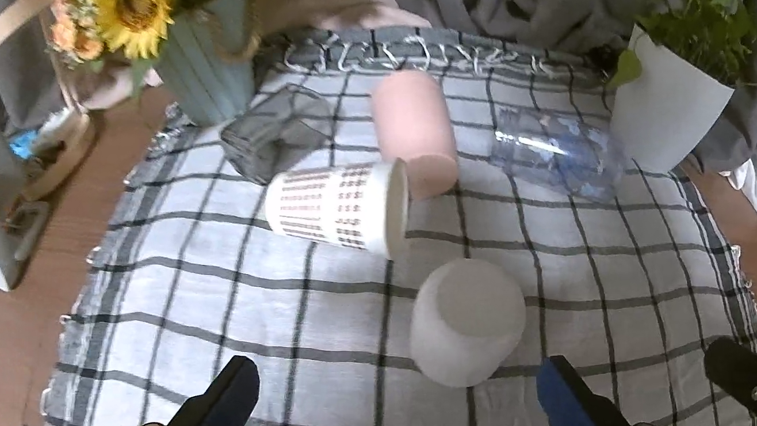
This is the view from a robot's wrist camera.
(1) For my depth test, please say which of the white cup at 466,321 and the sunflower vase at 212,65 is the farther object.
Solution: The sunflower vase is the more distant one.
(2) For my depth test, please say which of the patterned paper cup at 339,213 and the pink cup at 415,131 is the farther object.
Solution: The pink cup is the more distant one.
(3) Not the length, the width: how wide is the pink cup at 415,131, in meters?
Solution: Somewhere near 0.064 meters.
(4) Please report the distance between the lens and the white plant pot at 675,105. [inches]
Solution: Estimated at 10.2 inches.
